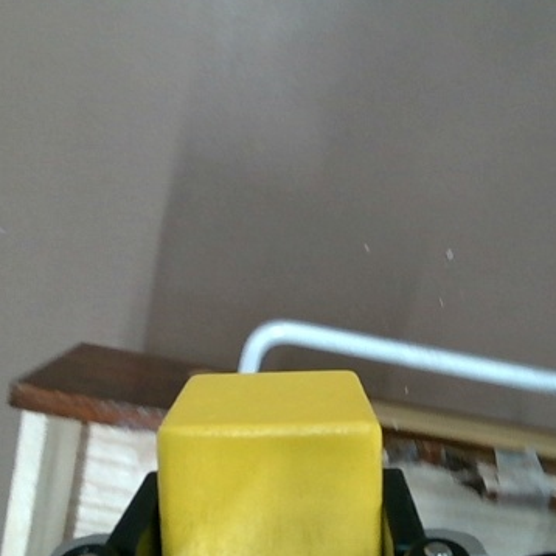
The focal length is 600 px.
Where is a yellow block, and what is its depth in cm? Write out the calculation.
Position in the image: (267, 502)
Edge pixels: (158, 508), (383, 501)
Apparent span = √((383 − 158)² + (508 − 501)²) = 225 px
Physical span ≈ 4.9 cm
Distance = focal length × physical span / apparent span = 600 × 4.9 / 225 = 13.1 cm
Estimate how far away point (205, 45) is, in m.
0.369
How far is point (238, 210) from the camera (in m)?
0.384
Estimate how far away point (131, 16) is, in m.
0.364
